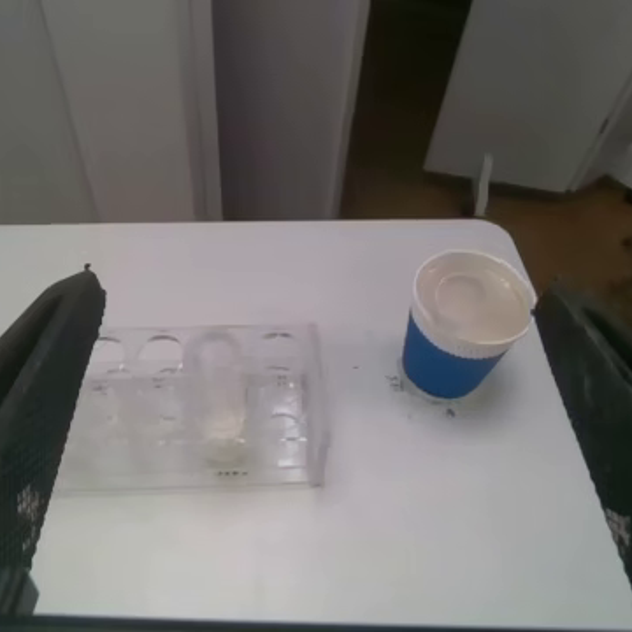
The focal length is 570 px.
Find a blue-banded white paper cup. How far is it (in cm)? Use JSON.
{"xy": [473, 295], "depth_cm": 35.5}
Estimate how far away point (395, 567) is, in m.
0.34
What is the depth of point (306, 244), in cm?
49.8
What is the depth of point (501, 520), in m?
0.36
